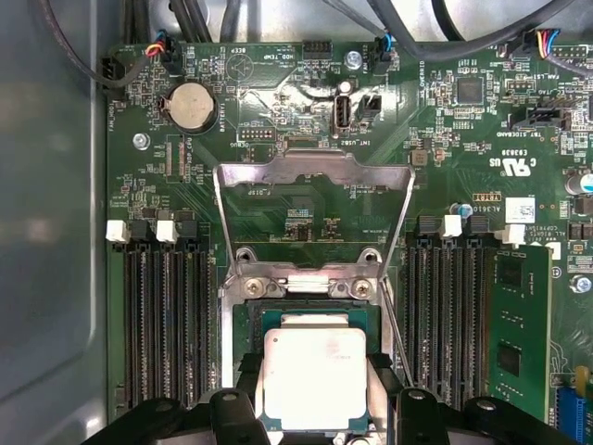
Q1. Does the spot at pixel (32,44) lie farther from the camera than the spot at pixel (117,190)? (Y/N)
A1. N

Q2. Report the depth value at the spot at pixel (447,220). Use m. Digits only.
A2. 0.144

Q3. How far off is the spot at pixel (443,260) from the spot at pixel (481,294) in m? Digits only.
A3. 0.022

